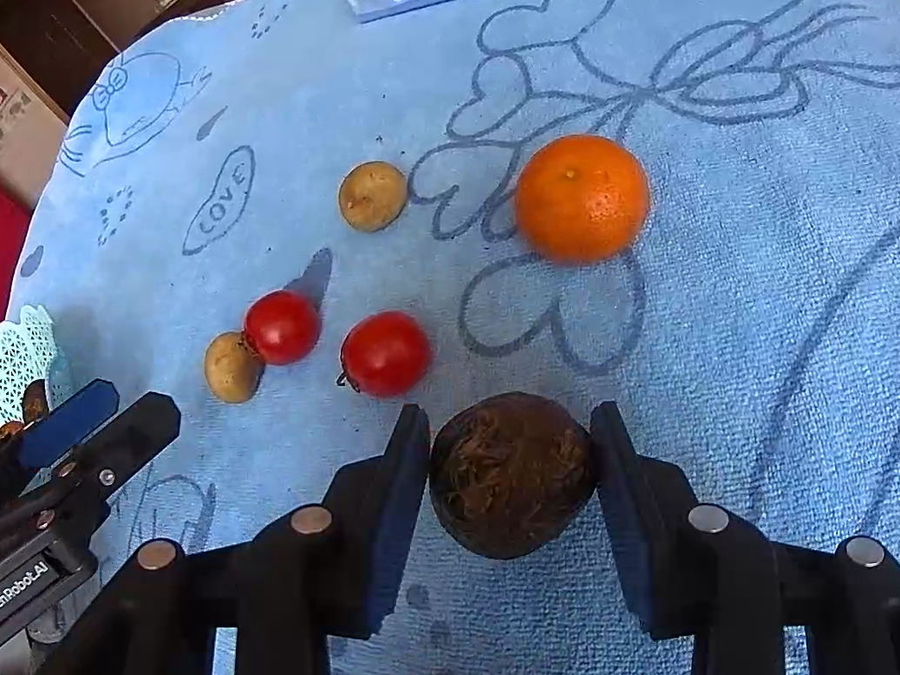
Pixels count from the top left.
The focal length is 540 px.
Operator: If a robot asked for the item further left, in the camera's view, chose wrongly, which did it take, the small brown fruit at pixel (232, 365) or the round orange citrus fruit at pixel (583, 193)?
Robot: The round orange citrus fruit
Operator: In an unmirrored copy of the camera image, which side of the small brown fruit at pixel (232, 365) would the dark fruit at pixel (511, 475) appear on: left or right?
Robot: Right
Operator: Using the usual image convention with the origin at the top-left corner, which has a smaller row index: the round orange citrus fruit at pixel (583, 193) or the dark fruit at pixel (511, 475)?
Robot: The round orange citrus fruit
